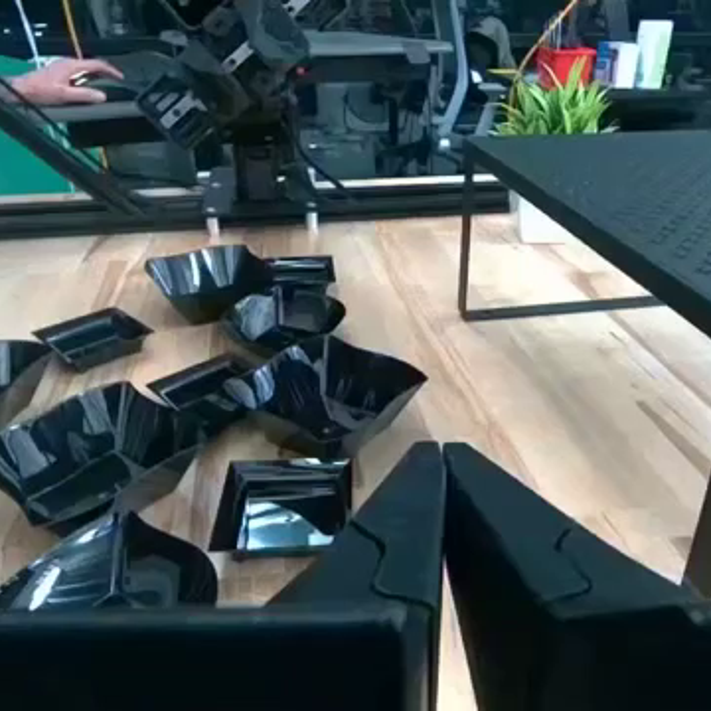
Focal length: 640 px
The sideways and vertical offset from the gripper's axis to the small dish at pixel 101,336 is 22 cm to the left and 9 cm down.
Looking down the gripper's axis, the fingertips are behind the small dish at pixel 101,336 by 34 cm.
